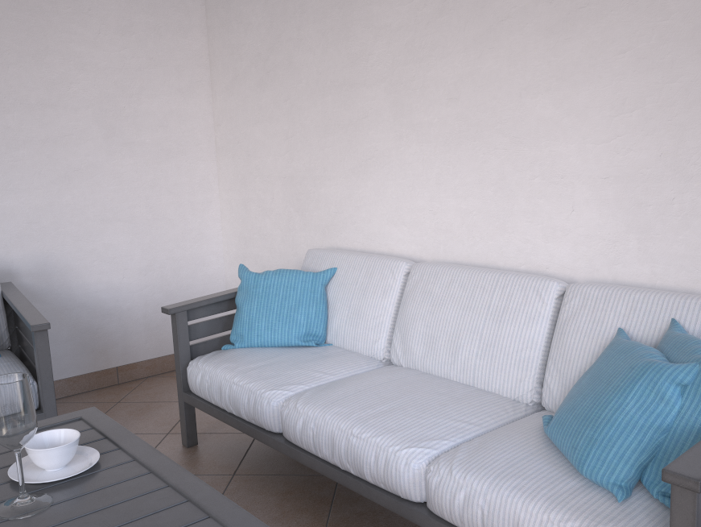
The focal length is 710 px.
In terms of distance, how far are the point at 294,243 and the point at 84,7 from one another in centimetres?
156

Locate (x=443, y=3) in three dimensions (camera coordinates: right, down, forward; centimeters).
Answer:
(34, -95, 263)

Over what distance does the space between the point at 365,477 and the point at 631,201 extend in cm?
114

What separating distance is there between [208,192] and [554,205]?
226cm

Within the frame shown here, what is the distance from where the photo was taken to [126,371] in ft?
12.6

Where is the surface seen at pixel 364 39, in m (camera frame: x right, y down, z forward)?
(0.06, -0.93, 2.98)

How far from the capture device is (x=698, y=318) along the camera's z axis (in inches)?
72.1

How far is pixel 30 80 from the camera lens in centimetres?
342

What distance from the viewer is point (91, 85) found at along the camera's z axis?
3.60 metres

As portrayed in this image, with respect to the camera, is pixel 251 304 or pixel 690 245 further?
pixel 251 304

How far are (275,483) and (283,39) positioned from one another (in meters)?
2.05

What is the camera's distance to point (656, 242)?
212 cm

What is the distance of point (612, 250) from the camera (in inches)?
87.9

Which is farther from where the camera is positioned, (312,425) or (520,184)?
(520,184)

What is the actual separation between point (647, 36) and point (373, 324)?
4.42 ft

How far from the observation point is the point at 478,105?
8.42 ft

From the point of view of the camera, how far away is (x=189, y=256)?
4028mm

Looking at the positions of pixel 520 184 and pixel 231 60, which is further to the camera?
pixel 231 60

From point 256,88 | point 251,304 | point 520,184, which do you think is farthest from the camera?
point 256,88

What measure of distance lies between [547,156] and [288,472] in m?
1.48

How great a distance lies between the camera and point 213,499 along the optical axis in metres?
1.50

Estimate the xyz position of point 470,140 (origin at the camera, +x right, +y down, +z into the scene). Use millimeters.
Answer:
(439, -449, 2615)

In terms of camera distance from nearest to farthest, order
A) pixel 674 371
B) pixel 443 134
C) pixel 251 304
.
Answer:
pixel 674 371 < pixel 443 134 < pixel 251 304
